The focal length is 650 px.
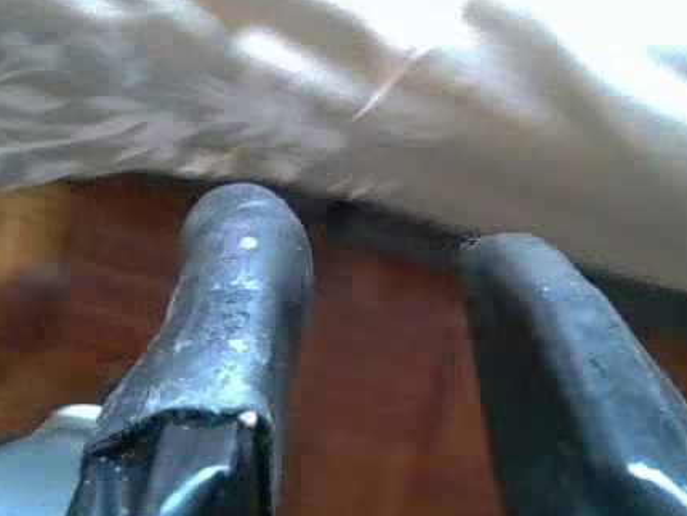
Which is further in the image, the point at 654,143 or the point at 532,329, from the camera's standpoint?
the point at 654,143

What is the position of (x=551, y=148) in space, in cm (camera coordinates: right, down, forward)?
(10.4, -5.5, 31.5)

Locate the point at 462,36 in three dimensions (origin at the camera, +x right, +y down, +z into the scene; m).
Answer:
(0.050, -0.094, 0.265)

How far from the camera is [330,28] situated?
0.872 feet

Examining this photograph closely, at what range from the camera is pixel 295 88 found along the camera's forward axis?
0.30m

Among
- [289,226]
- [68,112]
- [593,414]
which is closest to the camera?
[593,414]

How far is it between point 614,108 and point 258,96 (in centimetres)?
16.9

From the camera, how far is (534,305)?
7.5 cm

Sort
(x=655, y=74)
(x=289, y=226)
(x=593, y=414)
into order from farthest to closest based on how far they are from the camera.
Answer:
1. (x=655, y=74)
2. (x=289, y=226)
3. (x=593, y=414)

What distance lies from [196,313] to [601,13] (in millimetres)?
251

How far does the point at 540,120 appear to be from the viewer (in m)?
0.30

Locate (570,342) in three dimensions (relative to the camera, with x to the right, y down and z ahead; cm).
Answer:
(2.4, 0.9, 6.8)

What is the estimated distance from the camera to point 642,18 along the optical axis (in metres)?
0.26

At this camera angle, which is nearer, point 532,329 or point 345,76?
point 532,329

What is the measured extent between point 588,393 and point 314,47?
24.0cm

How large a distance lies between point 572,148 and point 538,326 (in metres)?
0.27

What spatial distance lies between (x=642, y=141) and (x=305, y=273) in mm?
271

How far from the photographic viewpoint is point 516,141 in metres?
0.32

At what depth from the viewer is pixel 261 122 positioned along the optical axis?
335mm

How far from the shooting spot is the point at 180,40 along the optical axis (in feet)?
0.92

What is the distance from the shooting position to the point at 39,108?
34.3cm

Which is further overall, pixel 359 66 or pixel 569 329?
pixel 359 66

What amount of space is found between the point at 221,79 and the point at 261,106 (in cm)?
2.6
